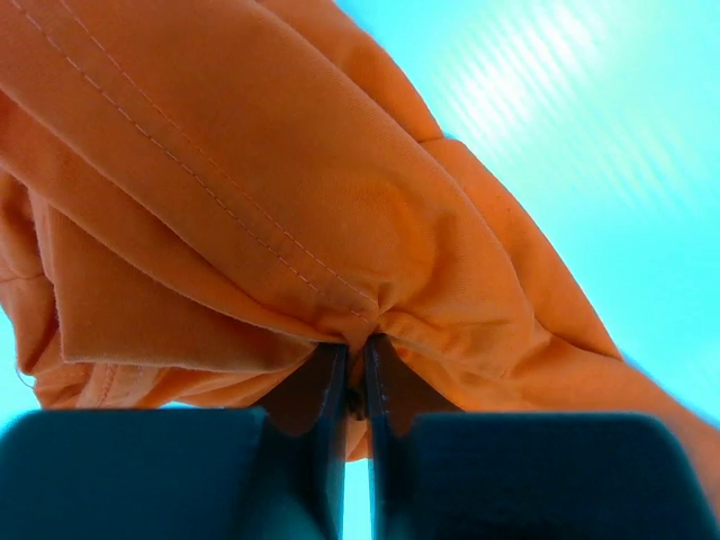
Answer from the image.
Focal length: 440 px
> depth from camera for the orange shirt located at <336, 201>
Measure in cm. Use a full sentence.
Along the camera's viewing axis, the orange shirt located at <336, 201> is 11.0 cm out.
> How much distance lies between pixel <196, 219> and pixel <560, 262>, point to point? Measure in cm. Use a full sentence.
Pixel <196, 219> and pixel <560, 262> sit about 11.1 cm from each other.
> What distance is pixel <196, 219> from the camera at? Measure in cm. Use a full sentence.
The camera is separated from pixel <196, 219> by 10.5 cm.
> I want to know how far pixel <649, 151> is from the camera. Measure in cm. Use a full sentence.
From the lens, pixel <649, 151> is about 14.6 cm away.
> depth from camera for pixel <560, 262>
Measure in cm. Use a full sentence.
The distance from the camera to pixel <560, 262> is 14.2 cm.
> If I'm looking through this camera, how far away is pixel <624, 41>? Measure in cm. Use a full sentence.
Measured from the camera, pixel <624, 41> is 13.3 cm away.
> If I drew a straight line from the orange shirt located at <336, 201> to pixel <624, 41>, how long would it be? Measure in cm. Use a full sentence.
The actual distance between the orange shirt located at <336, 201> and pixel <624, 41> is close to 10.4 cm.
